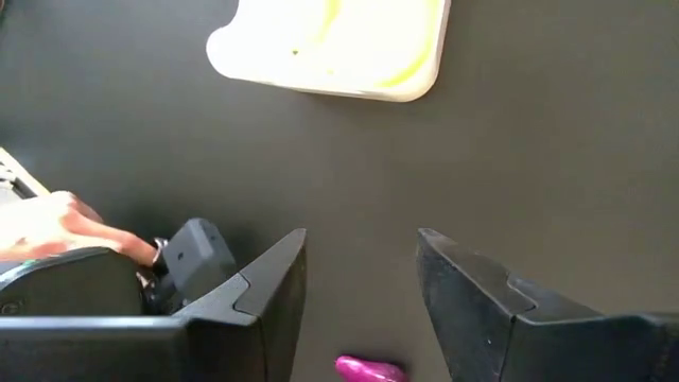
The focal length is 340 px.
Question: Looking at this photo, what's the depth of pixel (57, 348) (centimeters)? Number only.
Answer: 3.4

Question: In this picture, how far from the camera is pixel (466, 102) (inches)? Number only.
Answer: 9.2

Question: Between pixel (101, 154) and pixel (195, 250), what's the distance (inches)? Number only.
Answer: 8.8

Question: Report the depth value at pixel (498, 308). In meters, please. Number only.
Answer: 0.066

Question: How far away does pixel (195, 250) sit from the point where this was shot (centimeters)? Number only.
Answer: 23.4

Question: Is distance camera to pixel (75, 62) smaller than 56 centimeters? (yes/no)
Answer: Yes

